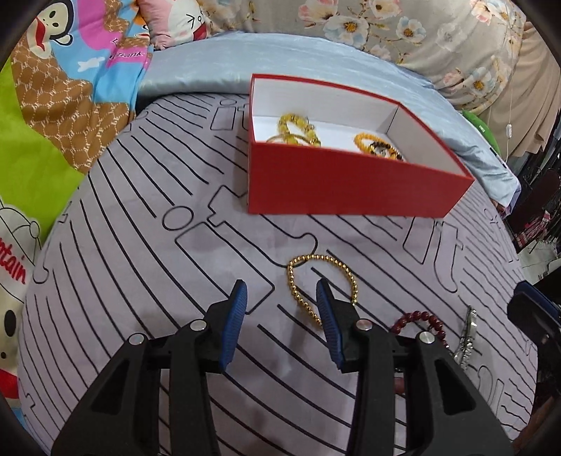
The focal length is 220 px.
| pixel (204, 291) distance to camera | 0.130 metres |
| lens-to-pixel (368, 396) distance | 0.043 metres |
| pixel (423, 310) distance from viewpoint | 0.140 metres |
